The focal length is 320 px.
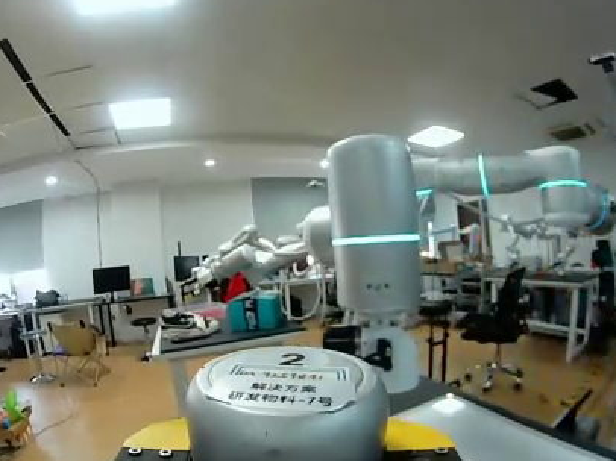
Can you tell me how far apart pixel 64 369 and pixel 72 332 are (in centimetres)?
104.4

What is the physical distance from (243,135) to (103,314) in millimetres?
3242

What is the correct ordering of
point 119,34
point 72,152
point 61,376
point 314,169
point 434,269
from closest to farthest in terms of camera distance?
1. point 119,34
2. point 61,376
3. point 72,152
4. point 434,269
5. point 314,169

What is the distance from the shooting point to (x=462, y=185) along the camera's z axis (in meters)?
0.703

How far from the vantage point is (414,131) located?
3.954m

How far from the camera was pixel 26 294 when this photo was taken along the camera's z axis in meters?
3.541

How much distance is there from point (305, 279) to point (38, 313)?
4.136m

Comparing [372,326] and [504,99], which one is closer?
[372,326]

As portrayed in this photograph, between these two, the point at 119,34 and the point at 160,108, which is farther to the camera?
the point at 160,108

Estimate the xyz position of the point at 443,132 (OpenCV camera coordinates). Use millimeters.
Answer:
(1793, -1358, 3894)

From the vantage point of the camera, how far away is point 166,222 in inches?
179.77

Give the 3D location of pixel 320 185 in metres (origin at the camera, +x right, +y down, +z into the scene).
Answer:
(0.226, -0.786, 5.585)

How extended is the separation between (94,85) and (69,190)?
2.758 metres

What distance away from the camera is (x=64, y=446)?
4.274 ft

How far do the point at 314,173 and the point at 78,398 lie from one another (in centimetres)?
456.4

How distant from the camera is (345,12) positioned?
1774mm

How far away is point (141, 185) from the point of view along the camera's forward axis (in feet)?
14.579

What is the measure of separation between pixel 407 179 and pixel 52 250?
532.3cm

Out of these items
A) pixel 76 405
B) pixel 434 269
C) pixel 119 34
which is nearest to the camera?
pixel 119 34

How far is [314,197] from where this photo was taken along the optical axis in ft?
18.162

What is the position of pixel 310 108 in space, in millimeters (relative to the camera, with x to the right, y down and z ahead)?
(33, -1314, 3266)

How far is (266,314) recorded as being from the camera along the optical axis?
1.486 metres
